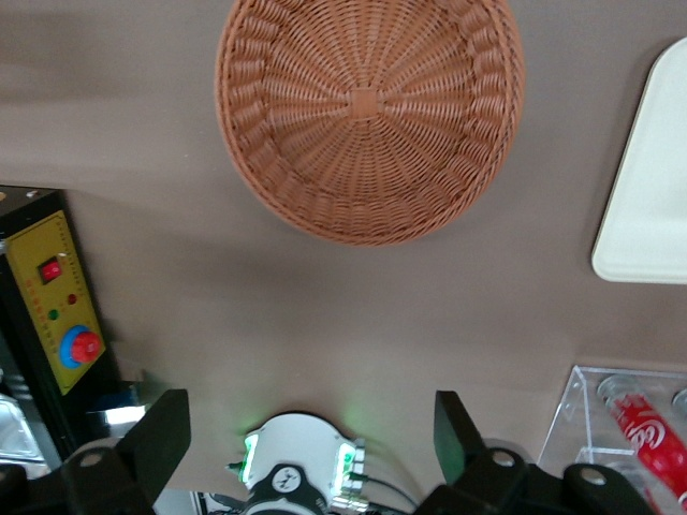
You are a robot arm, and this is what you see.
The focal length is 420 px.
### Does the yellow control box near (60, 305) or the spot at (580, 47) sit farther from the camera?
The yellow control box near (60, 305).

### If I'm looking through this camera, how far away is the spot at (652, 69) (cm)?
40.5 centimetres.

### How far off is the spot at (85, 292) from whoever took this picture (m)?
0.576 metres.

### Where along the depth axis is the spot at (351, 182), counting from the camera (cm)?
47.6 centimetres.

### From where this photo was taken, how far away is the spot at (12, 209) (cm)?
45.8 centimetres.

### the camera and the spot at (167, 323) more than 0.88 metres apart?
No.

